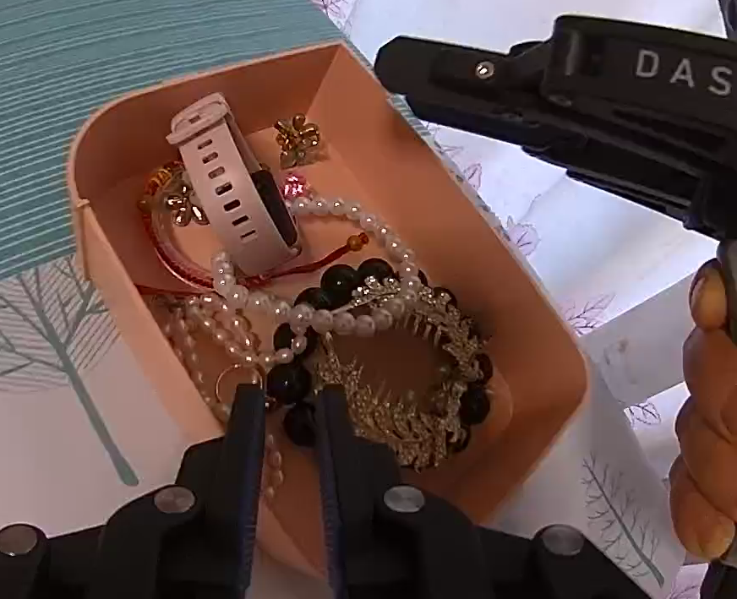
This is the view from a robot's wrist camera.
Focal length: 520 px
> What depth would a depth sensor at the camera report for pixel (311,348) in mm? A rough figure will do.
177
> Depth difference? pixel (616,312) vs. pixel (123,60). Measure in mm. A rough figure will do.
136
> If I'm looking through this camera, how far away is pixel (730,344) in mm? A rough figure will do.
116
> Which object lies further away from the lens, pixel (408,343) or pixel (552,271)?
pixel (552,271)
